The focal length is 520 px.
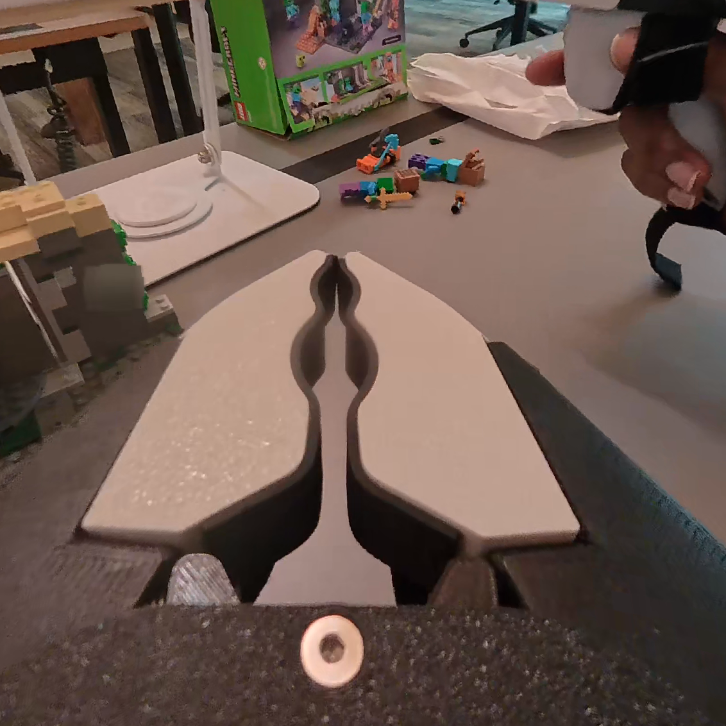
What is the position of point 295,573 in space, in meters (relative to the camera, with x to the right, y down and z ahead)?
(-0.026, 0.075, 0.200)

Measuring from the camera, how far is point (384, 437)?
0.08m

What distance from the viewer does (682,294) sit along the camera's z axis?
310mm

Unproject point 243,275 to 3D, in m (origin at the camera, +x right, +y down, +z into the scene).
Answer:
(-0.080, -0.059, 0.333)

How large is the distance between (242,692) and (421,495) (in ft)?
0.10

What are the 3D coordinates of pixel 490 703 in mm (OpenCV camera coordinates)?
(11, 30, 51)

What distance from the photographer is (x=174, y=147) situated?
1.637 feet

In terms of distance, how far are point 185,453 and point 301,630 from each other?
31 millimetres

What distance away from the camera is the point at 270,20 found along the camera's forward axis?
1.407 ft

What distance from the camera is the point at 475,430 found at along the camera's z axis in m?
0.08

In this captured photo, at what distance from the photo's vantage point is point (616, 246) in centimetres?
34.8

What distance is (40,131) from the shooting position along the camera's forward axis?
2444 millimetres

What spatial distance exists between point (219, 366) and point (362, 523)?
3.5cm

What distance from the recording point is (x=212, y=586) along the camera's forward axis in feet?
0.20

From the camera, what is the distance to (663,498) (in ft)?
0.24
